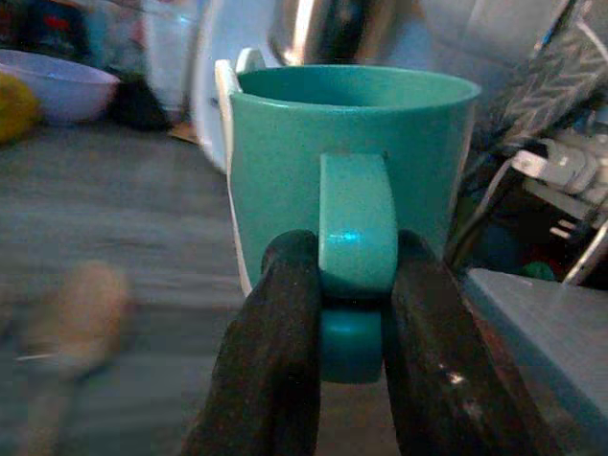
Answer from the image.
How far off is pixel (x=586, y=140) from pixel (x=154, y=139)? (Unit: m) Close to 0.599 m.
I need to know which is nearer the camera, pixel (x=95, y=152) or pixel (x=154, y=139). Pixel (x=95, y=152) is closer to the camera.
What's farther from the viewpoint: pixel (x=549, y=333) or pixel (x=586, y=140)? Pixel (x=586, y=140) sits farther back.
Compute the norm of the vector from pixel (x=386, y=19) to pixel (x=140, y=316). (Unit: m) It's about 0.397 m.
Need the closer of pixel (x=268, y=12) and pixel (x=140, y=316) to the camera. Pixel (x=140, y=316) is nearer.
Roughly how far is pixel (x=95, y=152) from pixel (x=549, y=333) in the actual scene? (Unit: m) Around 0.480 m.
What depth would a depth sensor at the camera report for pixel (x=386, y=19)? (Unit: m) Maybe 0.426 m.
